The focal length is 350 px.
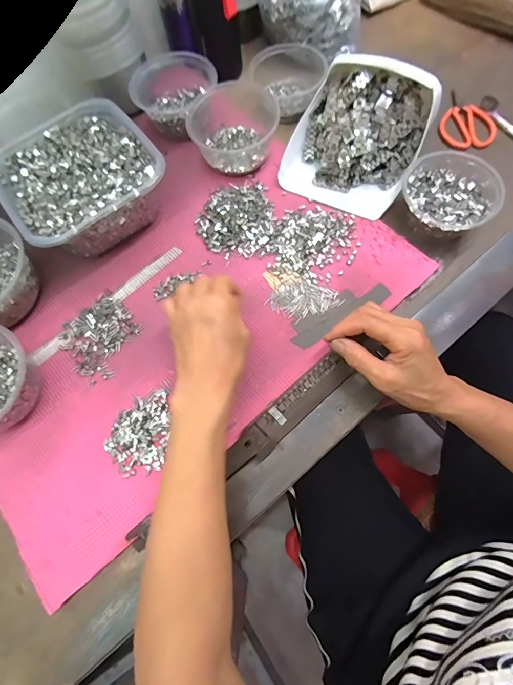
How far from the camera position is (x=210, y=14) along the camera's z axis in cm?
45.7

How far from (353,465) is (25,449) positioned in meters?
0.38

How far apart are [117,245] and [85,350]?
141 millimetres

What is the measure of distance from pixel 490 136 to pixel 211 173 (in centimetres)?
37.0

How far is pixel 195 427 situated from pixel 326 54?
0.56 meters

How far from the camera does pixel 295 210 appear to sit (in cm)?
43.5

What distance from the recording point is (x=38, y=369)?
0.39 m

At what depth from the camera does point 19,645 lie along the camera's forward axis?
1.020 ft

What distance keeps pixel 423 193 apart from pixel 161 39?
1.556 ft

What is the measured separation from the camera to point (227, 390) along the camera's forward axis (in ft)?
0.95

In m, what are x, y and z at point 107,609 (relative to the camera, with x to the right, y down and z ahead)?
(-0.135, 0.241, 0.316)

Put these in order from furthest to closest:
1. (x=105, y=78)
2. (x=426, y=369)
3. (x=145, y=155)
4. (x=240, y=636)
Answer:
(x=240, y=636), (x=105, y=78), (x=145, y=155), (x=426, y=369)

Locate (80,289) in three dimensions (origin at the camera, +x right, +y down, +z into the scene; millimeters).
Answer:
(-212, -63, 422)

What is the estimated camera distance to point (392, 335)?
0.31 m

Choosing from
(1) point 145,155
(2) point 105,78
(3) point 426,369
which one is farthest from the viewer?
(2) point 105,78

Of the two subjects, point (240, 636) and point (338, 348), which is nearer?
point (338, 348)

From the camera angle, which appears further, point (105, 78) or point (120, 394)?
point (105, 78)

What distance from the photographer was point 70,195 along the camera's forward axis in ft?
1.34

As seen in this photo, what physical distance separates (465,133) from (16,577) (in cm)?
72.5

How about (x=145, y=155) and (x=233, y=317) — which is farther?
(x=145, y=155)

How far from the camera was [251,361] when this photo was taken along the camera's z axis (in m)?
0.37

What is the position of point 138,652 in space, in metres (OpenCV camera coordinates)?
(-0.081, 0.214, 0.241)

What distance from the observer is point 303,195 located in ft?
1.47
